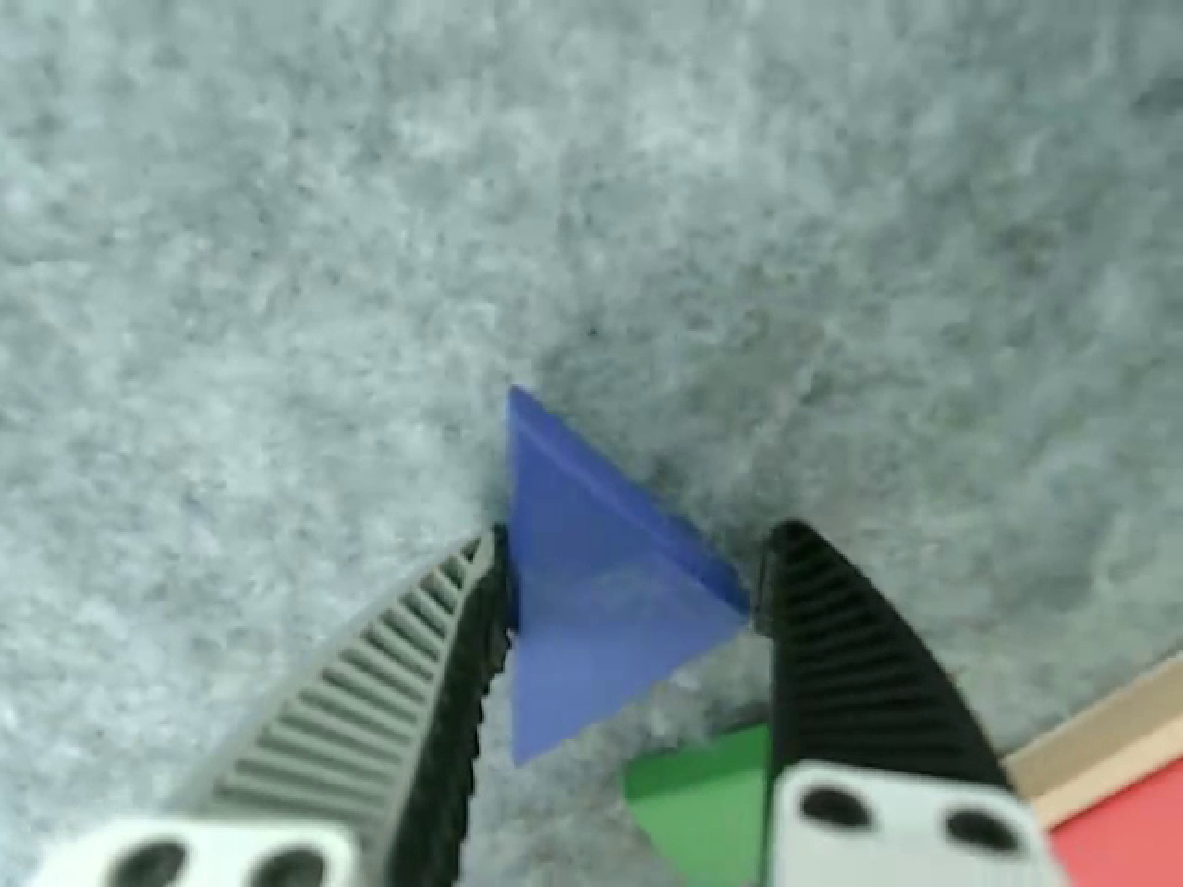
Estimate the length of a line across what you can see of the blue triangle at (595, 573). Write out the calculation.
Physical size ≈ 3.4 cm
Endpoints: (511, 575), (734, 572)
Apparent size = sqrt((734 - 511)^2 + (575 - 572)^2) = 223 px
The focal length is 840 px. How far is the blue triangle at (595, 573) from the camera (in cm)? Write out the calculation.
Distance from the camera = focal length * physical size / apparent size = 840 * 3.4 / 223 = 12.8 cm
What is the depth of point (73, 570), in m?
0.136
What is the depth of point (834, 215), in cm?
10.7
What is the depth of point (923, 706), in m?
0.088
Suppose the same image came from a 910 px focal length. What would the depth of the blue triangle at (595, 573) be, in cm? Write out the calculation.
Distance from the camera = focal length * physical size / apparent size = 910 * 3.4 / 223 = 13.9 cm
